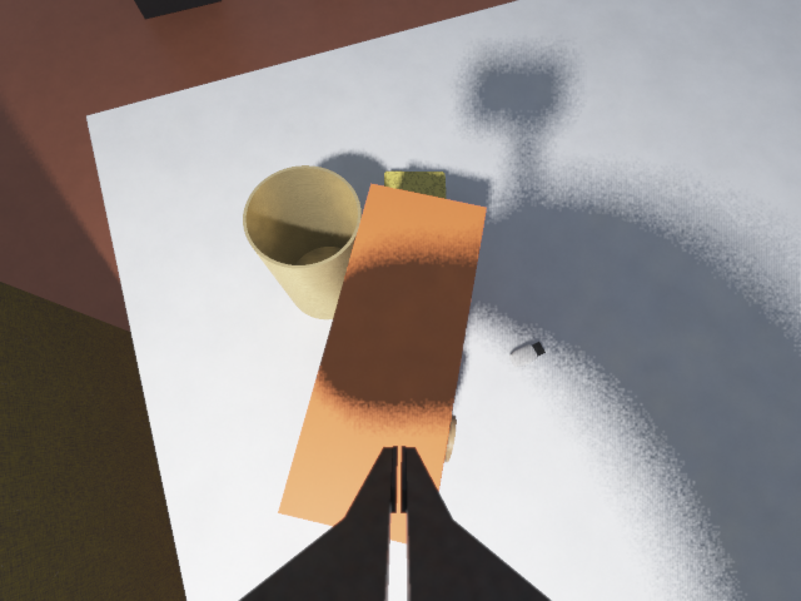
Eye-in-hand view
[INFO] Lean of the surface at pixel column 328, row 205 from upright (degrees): 0
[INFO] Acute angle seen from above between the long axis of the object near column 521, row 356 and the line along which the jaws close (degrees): 25
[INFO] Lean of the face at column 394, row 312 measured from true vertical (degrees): 90
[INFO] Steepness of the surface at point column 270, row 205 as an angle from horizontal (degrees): 90
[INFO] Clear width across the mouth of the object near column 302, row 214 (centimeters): 7.8
